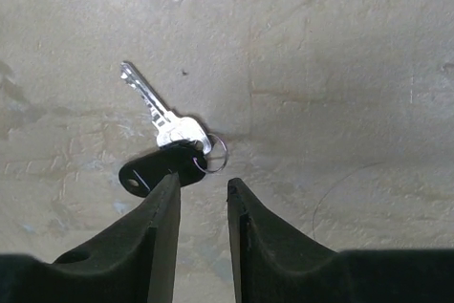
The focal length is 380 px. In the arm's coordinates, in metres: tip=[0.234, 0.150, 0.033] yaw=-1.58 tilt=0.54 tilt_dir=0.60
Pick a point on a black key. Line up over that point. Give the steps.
Black key: pixel (142, 172)
Going straight down, the gripper lands at: (225, 161)
Offset right in the picture ≈ -0.040 m
Offset up in the picture ≈ -0.010 m
Picture right, in the arm's axes = (cos(yaw), sin(yaw)) = (cos(-1.58), sin(-1.58)) = (-0.009, -1.000)
Picture up, in the arm's axes = (-sin(yaw), cos(yaw)) = (1.000, -0.009)
Move = offset right × picture right + offset up × picture up = -0.040 × (-0.009, -1.000) + (-0.010) × (1.000, -0.009) = (-0.010, 0.040) m
Goal = tip + move = (0.234, 0.150) + (-0.010, 0.040) = (0.224, 0.190) m
Length of the move = √((-0.010)² + 0.040²) = 0.041 m
Lined up before moving (within 0.02 m)? 0.041 ≥ 0.02, so no
